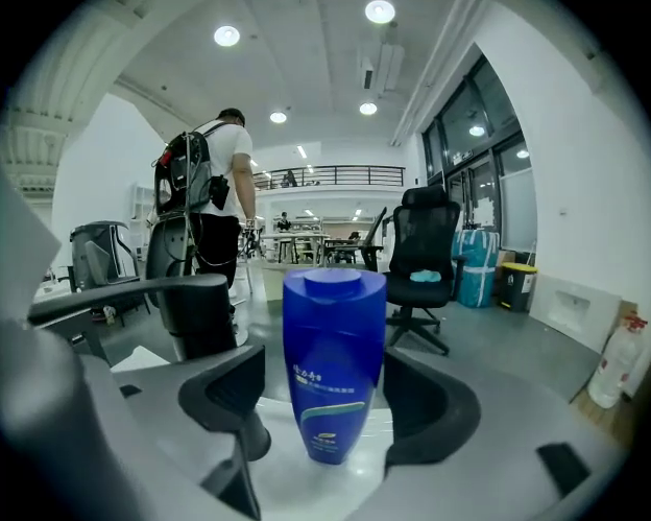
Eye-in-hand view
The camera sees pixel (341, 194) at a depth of 5.31 meters.
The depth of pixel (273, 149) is 5.42 meters.
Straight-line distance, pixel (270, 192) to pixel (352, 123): 3.80 meters.
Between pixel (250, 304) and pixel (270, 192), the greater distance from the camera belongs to pixel (270, 192).
